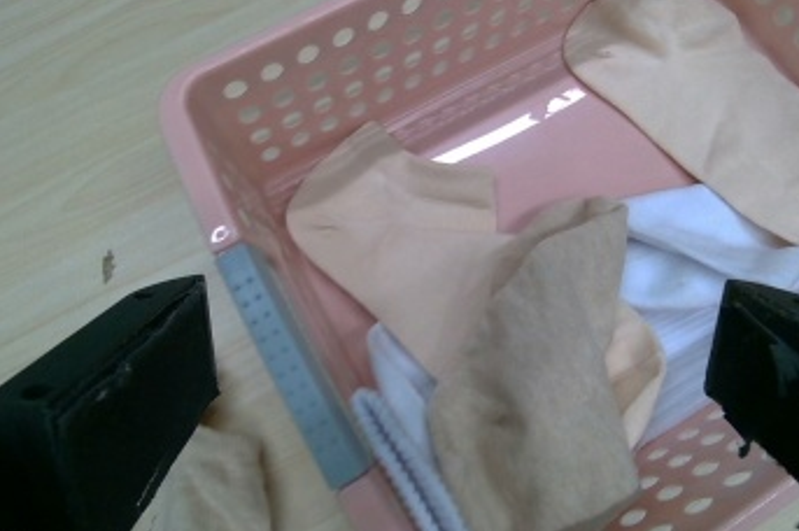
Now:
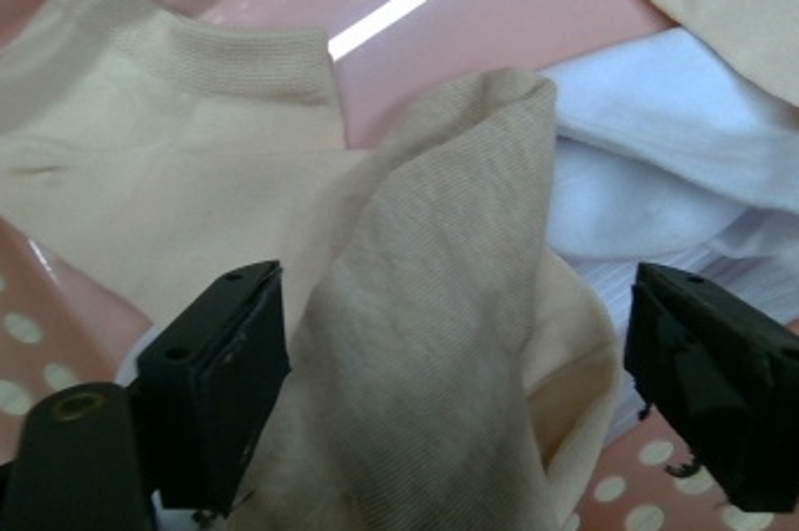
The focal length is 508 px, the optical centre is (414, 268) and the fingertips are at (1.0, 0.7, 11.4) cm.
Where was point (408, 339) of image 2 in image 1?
[549, 323]
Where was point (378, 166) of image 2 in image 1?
[523, 242]
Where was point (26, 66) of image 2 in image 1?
[328, 172]
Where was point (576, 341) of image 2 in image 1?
[637, 353]
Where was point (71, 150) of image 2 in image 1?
[342, 218]
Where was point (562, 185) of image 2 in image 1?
[629, 264]
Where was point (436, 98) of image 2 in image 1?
[557, 209]
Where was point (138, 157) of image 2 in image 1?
[378, 226]
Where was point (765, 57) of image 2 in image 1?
[755, 204]
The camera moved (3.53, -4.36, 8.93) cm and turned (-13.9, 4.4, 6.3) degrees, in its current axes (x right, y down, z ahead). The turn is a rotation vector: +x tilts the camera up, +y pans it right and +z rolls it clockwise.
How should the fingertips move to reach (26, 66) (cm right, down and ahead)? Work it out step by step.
In image 1: (328, 172)
Lens distortion: small
With the camera's turn undone = (328, 172) rotated by (13.9, -4.4, -6.3) degrees = (260, 46)
Disparity in x = 260 - 26 = 234 px
Pixels from centre = 260 - 414 = -154 px
Depth = (focal length * move right - pixels from centre * move ahead) / disparity = (508 * 3.53 - (-154) * 8.93) / 234 = (1793.24 - (-1375.22)) / 234 = 3168.46 / 234 = 13.5 cm
Right of the camera = (x - centre x) * depth / focal length = (26 - 414) * 13.5 / 508 = -10.3 cm
Down from the camera = (y - centre y) * depth / focal length = (66 - 268) * 13.5 / 508 = -5.4 cm
Offset = (right, down, depth) - fingertips = (-10.3, -5.4, 13.5) - (1.0, 0.7, 11.4) = (-11.3, -6.1, 2.1) cm
Between the fingers? no
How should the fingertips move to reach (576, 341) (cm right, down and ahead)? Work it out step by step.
In image 1: (637, 353)
Lens distortion: small
With the camera's turn undone = (637, 353) rotated by (13.9, -4.4, -6.3) degrees = (592, 206)
Disparity in y = 206 - 341 = -135 px
Pixels from centre = 206 - 268 = -62 px
Depth = (focal length * move down - pixels from centre * move ahead) / disparity = (508 * (-4.36) - (-62) * 8.93) / (-135) = (-2214.88 - (-553.66)) / (-135) = -1661.22 / (-135) = 12.3 cm
Right of the camera = (x - centre x) * depth / focal length = (576 - 414) * 12.3 / 508 = 3.9 cm
Down from the camera = (y - centre y) * depth / focal length = (341 - 268) * 12.3 / 508 = 1.8 cm
Offset = (right, down, depth) - fingertips = (3.9, 1.8, 12.3) - (1.0, 0.7, 11.4) = (2.9, 1.1, 0.9) cm
Between the fingers? maybe
